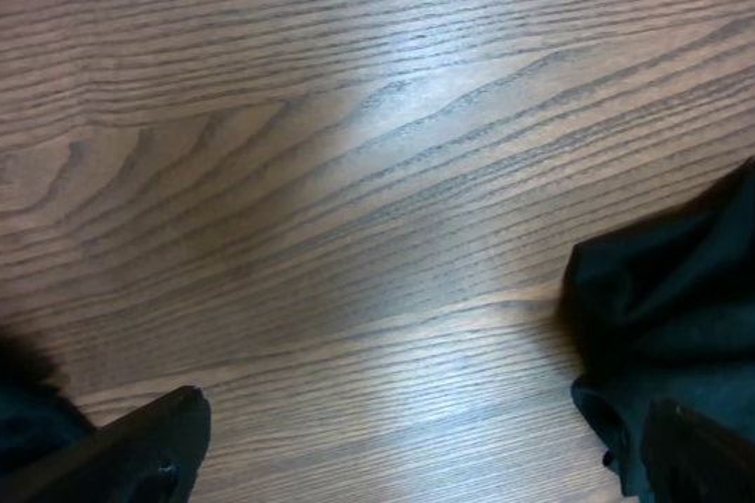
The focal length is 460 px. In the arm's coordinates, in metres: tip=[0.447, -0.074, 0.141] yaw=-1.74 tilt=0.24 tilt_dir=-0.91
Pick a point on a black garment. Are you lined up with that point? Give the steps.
Black garment: pixel (720, 302)
Where the gripper would land: (378, 241)
Gap right in the image ≈ 0.167 m
Gap up in the image ≈ -0.026 m
Image right, in the arm's axes = (cos(yaw), sin(yaw)) = (cos(-1.74), sin(-1.74)) = (-0.168, -0.986)
Image up, in the arm's axes = (-sin(yaw), cos(yaw)) = (0.986, -0.168)
Move = gap right × image right + gap up × image up = 0.167 × (-0.168, -0.986) + (-0.026) × (0.986, -0.168) = (-0.054, -0.160) m
Goal = tip + move = (0.447, -0.074) + (-0.054, -0.160) = (0.393, -0.234) m
Distance to move = √((-0.054)² + (-0.160)²) = 0.169 m
Lined up (within 0.02 m)? 0.169 ≥ 0.02, so no
